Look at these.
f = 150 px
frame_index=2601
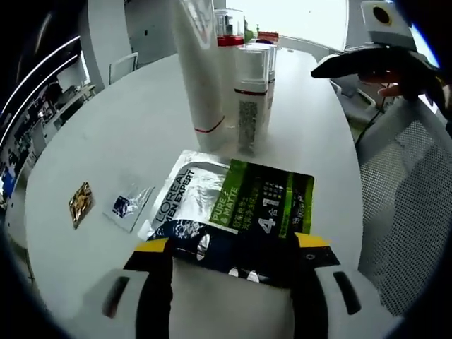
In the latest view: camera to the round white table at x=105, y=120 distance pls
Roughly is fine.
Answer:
29 cm.
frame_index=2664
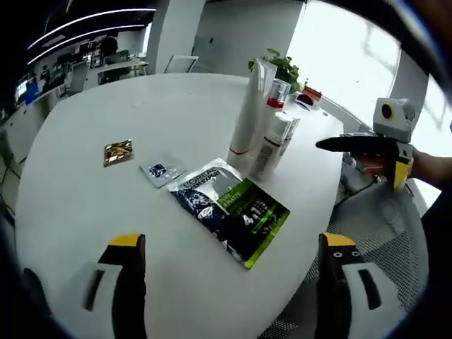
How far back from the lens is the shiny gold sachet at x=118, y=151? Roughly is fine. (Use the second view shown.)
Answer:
23 cm.
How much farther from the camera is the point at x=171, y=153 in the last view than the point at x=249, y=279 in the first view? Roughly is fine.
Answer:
17 cm.
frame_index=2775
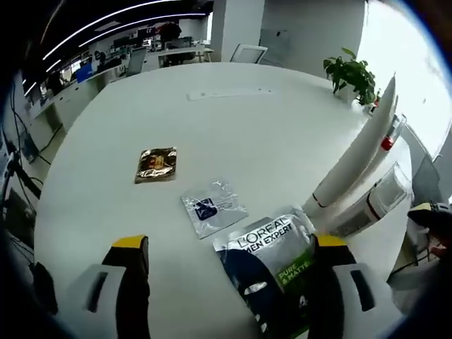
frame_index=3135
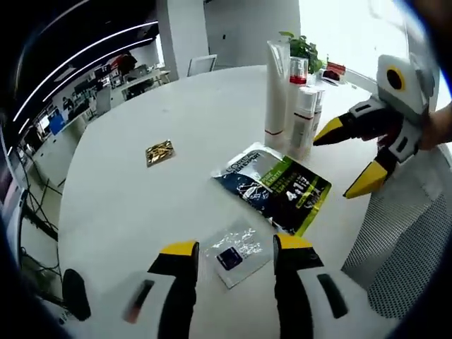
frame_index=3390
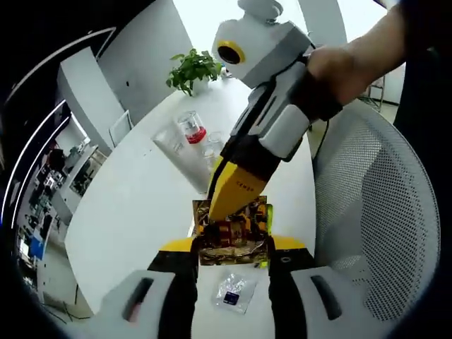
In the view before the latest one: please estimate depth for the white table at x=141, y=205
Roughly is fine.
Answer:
21 cm.
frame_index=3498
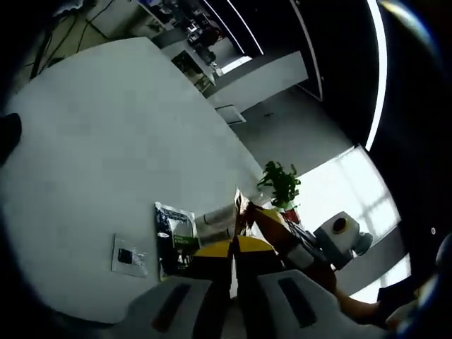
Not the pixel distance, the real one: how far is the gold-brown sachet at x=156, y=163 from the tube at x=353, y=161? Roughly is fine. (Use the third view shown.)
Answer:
25 cm.
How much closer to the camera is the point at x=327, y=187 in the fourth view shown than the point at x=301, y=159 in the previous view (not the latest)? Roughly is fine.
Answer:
12 cm.
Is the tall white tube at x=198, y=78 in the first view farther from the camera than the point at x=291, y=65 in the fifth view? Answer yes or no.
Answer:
Yes.
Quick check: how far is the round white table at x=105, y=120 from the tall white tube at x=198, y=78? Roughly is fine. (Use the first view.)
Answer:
36 cm.
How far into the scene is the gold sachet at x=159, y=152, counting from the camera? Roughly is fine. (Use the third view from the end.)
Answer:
29 cm.
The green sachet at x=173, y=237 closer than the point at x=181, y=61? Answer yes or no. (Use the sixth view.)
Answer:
Yes.
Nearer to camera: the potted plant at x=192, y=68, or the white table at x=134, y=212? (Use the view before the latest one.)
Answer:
The white table.
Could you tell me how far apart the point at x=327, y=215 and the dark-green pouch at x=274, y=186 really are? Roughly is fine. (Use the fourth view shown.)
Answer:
9 cm.
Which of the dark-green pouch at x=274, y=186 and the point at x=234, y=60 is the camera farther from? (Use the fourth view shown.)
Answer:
The point at x=234, y=60.
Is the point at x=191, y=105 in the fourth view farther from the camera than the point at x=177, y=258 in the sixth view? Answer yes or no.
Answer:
Yes.
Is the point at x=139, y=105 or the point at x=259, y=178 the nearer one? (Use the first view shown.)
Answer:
The point at x=259, y=178.
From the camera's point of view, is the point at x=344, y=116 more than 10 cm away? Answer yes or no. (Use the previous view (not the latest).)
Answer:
Yes.
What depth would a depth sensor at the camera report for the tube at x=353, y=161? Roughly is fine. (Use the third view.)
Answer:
10 cm.
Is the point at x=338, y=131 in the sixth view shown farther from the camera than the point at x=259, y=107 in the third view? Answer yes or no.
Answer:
Yes.
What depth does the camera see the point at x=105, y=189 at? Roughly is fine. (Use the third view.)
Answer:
17 cm.
